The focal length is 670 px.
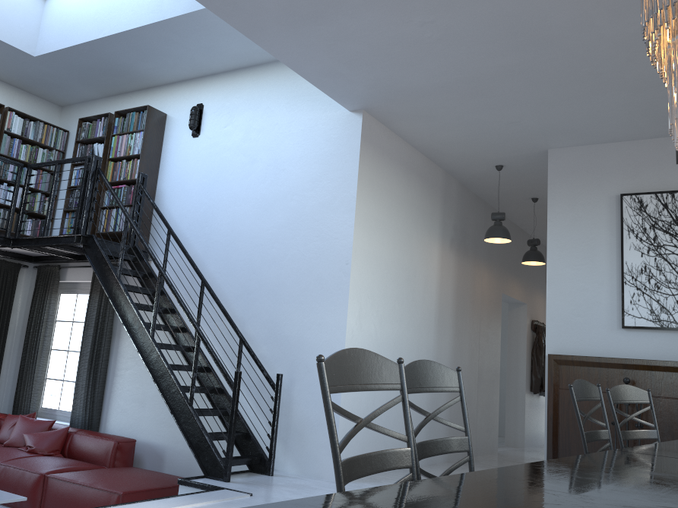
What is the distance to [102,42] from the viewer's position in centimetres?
683

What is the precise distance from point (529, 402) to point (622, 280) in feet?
15.7

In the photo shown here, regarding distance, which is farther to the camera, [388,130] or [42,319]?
[42,319]

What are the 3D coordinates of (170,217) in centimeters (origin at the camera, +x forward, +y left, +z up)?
(731, 184, 40)

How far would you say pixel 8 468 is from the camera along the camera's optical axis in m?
6.16

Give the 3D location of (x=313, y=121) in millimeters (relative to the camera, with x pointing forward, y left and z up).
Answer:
(6540, 250, 1296)

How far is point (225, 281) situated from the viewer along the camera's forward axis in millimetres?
6735

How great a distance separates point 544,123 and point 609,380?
7.97ft

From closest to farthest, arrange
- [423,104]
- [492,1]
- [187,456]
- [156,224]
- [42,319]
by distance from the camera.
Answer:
[492,1], [423,104], [187,456], [156,224], [42,319]

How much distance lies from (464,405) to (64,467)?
200 inches

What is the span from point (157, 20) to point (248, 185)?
5.92ft

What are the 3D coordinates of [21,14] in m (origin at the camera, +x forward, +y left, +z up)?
(7.15, 3.44, 2.61)

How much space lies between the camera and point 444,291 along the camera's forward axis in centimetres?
783

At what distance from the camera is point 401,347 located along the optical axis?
6.84 meters

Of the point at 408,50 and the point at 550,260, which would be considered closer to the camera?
the point at 408,50

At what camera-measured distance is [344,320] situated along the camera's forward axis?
594cm

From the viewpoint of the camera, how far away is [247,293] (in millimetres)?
6562

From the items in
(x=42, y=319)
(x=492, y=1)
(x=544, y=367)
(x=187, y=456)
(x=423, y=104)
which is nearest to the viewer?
(x=492, y=1)

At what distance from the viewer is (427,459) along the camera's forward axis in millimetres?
7310

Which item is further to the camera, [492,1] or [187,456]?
[187,456]

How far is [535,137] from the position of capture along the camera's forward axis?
6.63m

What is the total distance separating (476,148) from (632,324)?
2.31m

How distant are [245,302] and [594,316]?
332cm
